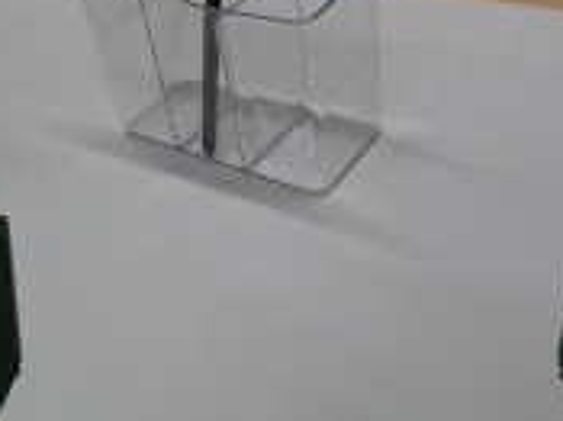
Question: Compute the depth of the spot at <352, 249> in camera coordinates.
Answer: approximately 0.287 metres

Question: Estimate depth: the spot at <516, 393>.
Answer: approximately 0.230 metres

Question: Estimate the camera's range to the spot at <204, 271>.
Answer: approximately 0.288 metres

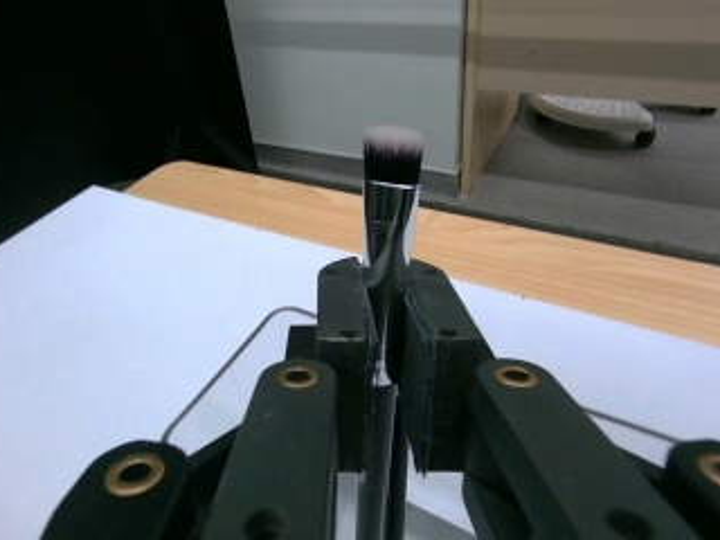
Question: Compute the depth of the silver-ferruled makeup brush at <392, 214> in camera coordinates.
Answer: approximately 0.089 metres

Question: Estimate depth: the spot at <367, 82>.
Answer: approximately 1.378 metres

Question: Estimate the camera's range to the spot at <133, 397>.
Answer: approximately 0.265 metres

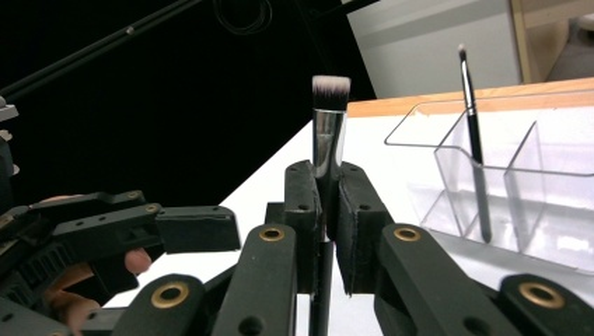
Question: Compute the depth of the slim brush at <472, 132> in camera coordinates.
Answer: approximately 0.228 metres

Question: Estimate depth: the spot at <370, 66>.
Answer: approximately 1.668 metres

Question: Estimate the camera's range to the spot at <259, 101>.
Answer: approximately 1.485 metres

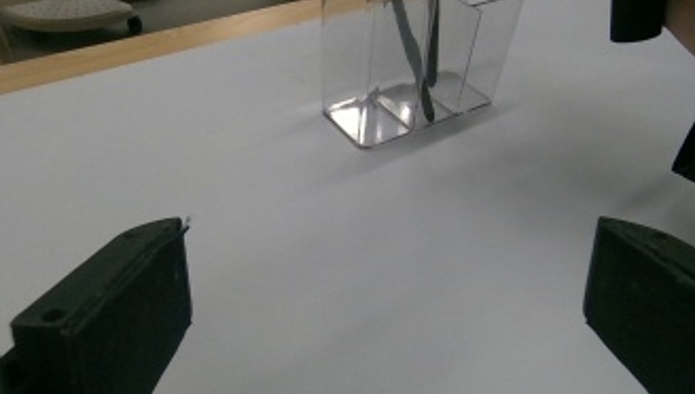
Question: Compute the depth of the spot at <685, 85> in camera coordinates.
Answer: approximately 0.399 metres

Question: Estimate depth: the spot at <621, 323>.
Answer: approximately 0.088 metres

Question: Estimate the camera's range to the spot at <515, 234>.
Answer: approximately 0.267 metres

